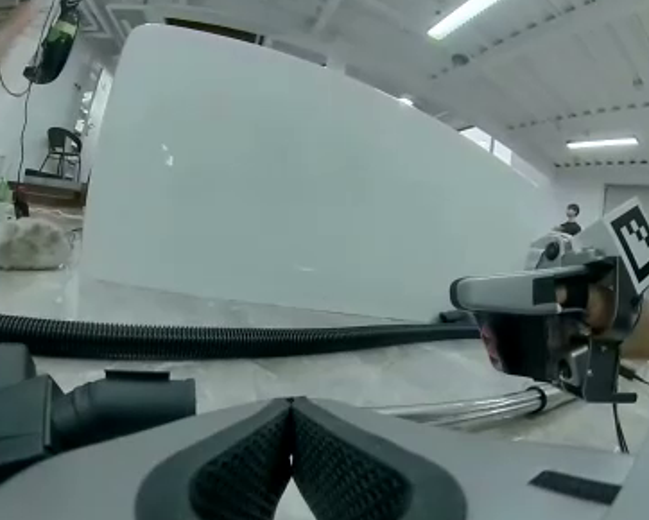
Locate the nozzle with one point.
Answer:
[11,415]

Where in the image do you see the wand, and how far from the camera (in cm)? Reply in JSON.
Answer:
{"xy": [470, 411], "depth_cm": 28.0}

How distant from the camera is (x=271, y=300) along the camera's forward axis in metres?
0.575

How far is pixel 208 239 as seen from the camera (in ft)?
1.648

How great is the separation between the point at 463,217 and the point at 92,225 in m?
0.927

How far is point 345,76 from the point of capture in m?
0.553

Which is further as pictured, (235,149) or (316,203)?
(316,203)

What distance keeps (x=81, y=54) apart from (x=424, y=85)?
4.974m

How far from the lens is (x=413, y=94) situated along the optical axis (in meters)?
3.602

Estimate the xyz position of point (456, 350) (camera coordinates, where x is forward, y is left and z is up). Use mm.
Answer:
(576, -301, -202)

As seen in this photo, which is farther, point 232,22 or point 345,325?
point 232,22

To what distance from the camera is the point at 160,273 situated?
1.554ft

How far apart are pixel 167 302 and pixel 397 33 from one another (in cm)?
379.4

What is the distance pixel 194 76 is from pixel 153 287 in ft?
1.429

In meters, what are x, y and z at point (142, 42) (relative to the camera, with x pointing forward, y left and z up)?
(0.380, 0.347, 0.445)

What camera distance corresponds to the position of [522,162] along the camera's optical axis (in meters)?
4.858

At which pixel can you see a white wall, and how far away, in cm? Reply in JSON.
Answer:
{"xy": [251, 199], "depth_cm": 52.3}

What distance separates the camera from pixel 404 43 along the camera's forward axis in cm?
286.6

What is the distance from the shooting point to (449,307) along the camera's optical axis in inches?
31.54

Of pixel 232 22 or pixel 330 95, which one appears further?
pixel 232 22
